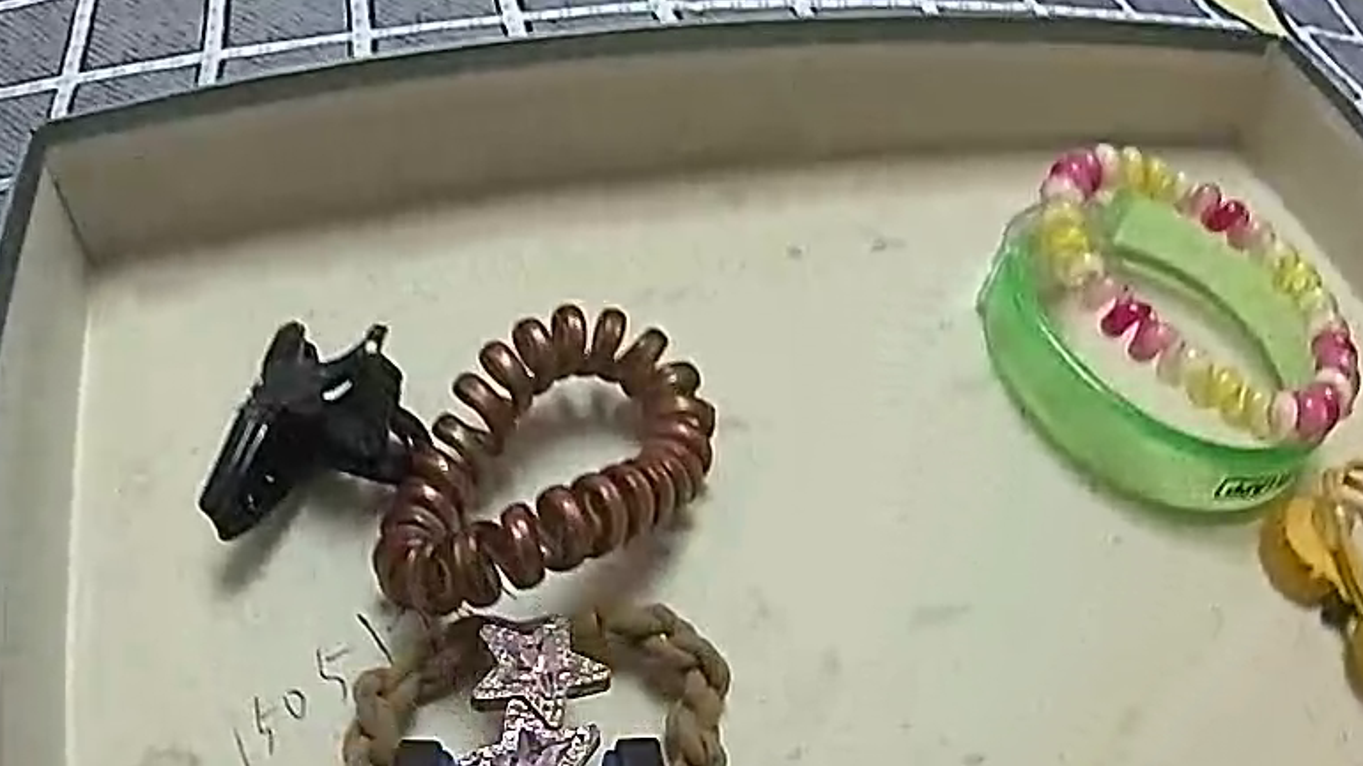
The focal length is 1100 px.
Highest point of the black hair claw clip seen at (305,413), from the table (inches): 1
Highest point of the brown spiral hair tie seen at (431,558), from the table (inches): 1
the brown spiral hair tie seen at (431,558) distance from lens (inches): 6
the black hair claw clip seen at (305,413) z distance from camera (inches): 6
